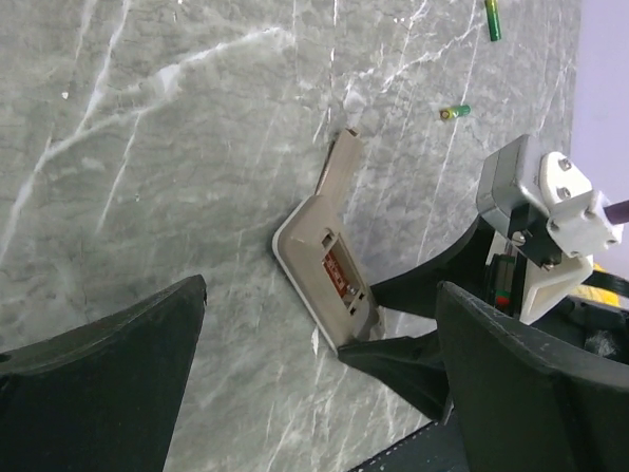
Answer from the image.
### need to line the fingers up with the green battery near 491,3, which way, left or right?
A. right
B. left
A

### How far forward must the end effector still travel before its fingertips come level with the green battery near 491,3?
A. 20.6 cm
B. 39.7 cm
B

